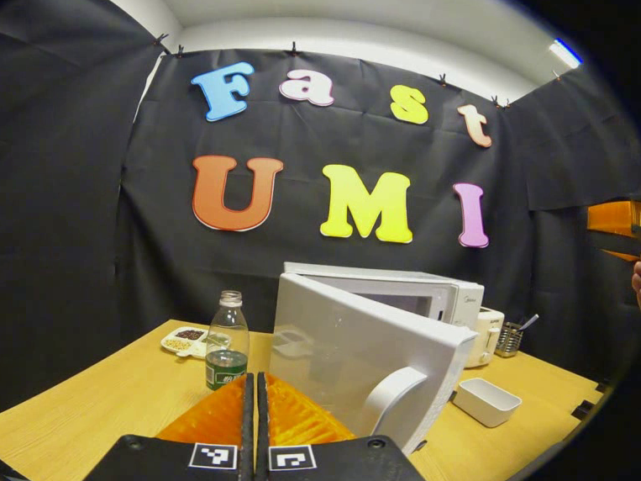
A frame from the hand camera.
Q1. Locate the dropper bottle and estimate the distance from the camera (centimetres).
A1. no dropper bottle in this image

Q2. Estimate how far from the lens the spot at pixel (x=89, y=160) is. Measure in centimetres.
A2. 61.5

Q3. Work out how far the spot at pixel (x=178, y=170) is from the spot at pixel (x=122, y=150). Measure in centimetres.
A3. 27.2

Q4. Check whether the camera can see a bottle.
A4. yep

